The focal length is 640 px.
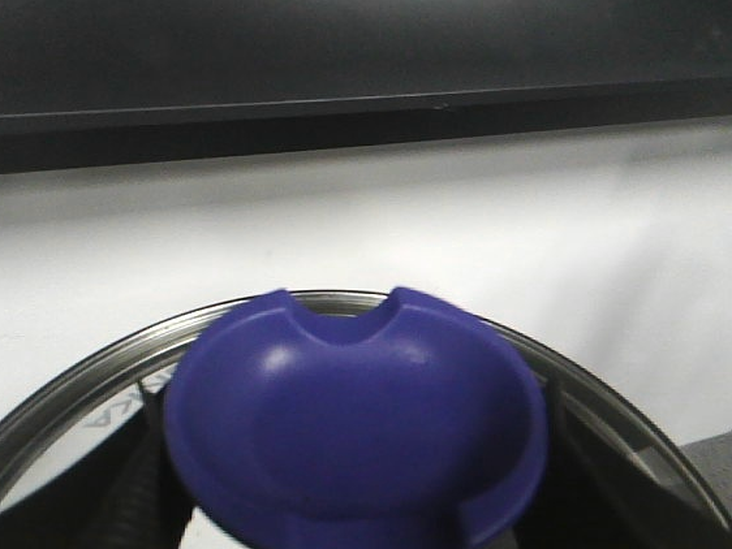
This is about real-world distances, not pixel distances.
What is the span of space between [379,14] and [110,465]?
0.230 meters

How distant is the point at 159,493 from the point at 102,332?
9.44 inches

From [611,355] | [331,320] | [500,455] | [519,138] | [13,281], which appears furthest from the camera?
[611,355]

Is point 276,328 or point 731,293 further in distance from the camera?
point 731,293

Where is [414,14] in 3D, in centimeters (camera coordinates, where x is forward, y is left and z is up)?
(27.5, -2.1, 11.3)

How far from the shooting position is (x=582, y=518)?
0.099 metres

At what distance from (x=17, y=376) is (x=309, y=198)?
16.9 centimetres

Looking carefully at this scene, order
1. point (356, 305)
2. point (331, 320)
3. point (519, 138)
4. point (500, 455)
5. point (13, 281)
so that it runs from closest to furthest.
point (500, 455), point (331, 320), point (356, 305), point (13, 281), point (519, 138)

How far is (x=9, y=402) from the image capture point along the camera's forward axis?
12.80 inches

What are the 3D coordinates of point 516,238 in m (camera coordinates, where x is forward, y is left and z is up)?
(0.400, -0.094, 0.022)

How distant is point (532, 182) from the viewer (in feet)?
1.271

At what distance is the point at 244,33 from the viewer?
0.818ft

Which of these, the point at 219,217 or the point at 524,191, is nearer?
the point at 219,217

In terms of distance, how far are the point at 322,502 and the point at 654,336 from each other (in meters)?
0.438

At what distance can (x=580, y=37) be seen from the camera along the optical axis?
0.990 feet

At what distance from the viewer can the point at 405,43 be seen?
0.893 feet

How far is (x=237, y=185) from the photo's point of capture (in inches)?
12.70

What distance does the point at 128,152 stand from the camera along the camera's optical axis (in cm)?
23.2

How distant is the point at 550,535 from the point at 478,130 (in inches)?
8.15

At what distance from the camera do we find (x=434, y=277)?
1.278 ft

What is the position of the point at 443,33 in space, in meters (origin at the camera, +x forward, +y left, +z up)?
(0.279, -0.034, 0.106)

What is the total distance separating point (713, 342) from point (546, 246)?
0.197m

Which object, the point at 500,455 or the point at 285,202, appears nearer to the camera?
the point at 500,455
